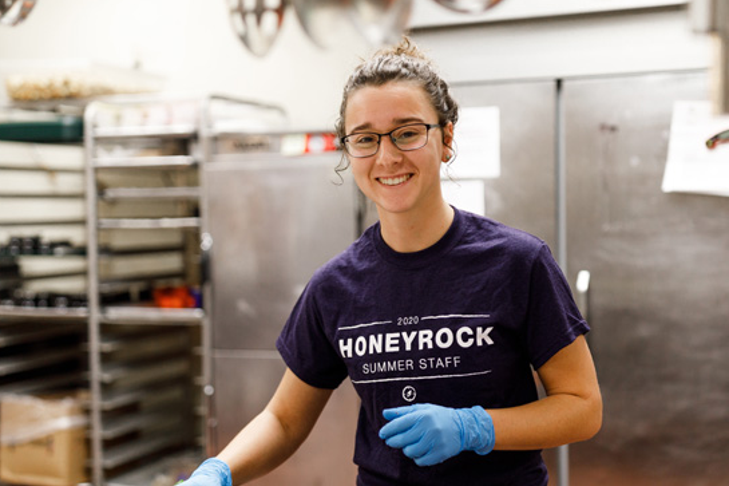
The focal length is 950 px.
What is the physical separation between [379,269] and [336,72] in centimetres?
279

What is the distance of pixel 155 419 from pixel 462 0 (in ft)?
13.2

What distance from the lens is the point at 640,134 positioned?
335 centimetres

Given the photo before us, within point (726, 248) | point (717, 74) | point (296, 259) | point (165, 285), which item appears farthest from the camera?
point (165, 285)

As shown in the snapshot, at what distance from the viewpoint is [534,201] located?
3.49 metres

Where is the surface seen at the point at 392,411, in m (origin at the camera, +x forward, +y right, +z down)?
(1.71, 0.05, 0.31)

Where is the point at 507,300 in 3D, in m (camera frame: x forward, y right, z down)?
(1.86, 0.28, 0.11)

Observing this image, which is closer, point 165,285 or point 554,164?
point 554,164

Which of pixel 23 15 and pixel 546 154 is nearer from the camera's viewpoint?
pixel 23 15

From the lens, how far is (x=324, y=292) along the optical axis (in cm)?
202

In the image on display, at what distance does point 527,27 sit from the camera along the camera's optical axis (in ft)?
12.2

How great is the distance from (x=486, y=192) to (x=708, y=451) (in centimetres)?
122

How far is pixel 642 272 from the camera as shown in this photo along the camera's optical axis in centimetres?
334

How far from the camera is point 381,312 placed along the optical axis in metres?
1.93

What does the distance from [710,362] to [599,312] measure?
0.41 m

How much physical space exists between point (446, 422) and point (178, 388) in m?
3.61

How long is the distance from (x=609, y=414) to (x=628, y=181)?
84cm

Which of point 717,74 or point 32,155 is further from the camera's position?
point 32,155

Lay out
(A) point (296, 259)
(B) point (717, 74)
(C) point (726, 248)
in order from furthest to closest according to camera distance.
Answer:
(A) point (296, 259) → (C) point (726, 248) → (B) point (717, 74)

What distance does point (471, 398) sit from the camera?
1865mm

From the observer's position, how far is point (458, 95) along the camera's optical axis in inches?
142

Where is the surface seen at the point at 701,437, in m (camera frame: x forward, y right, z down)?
(3.26, 1.18, 0.68)

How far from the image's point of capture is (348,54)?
459 cm
